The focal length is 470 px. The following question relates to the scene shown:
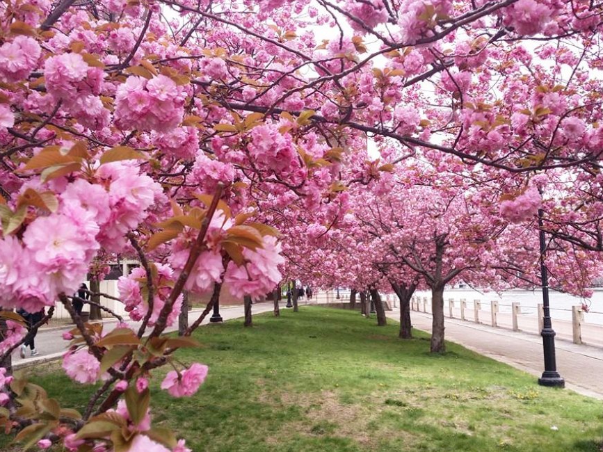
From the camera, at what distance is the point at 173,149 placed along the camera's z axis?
3.04 metres

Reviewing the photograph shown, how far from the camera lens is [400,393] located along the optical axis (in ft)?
27.0

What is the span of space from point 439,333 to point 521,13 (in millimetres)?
12154

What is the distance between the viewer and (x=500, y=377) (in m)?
10.2

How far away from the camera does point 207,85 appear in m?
3.92

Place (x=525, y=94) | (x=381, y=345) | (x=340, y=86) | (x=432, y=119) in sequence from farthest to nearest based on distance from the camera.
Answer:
(x=381, y=345), (x=432, y=119), (x=525, y=94), (x=340, y=86)

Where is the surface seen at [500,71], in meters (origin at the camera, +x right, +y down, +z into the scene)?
(2.65, -2.05, 6.29)

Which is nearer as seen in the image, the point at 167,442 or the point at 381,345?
the point at 167,442

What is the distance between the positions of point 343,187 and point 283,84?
148 centimetres

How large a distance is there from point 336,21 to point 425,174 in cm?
617

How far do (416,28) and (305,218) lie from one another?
17.1 ft

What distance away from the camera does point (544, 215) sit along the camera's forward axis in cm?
788

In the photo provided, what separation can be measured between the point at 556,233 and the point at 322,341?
389 inches

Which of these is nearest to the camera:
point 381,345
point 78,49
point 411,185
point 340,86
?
point 78,49

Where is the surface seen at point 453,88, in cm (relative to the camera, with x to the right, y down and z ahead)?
(151, -137, 469)

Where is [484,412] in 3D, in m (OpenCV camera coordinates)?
(2.78, 2.83, 7.18)

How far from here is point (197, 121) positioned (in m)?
3.02

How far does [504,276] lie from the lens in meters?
17.4

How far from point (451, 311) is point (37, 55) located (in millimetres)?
31771

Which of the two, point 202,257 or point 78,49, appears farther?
point 78,49

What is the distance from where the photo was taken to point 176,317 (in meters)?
1.62

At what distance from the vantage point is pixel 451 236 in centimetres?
1191

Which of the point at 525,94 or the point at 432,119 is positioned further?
the point at 432,119
